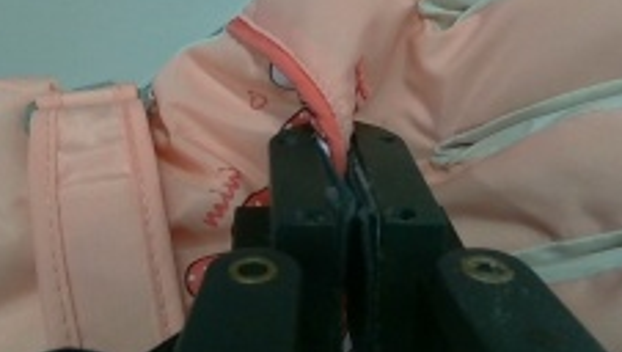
- point (601, 45) observed depth (centimeters): 11.3
- the peach glove at (469, 103) distance from viewpoint (centimeters): 12.1
- point (527, 334) depth (from camera) (centimeters): 5.9
- point (551, 94) depth (from camera) (centimeters): 11.6
- straight-line distance point (601, 45) to the peach glove at (469, 103) (centimeters): 2.6
- depth of point (516, 75) (centimeters): 11.7
- point (257, 158) observed depth (centimeters): 11.5
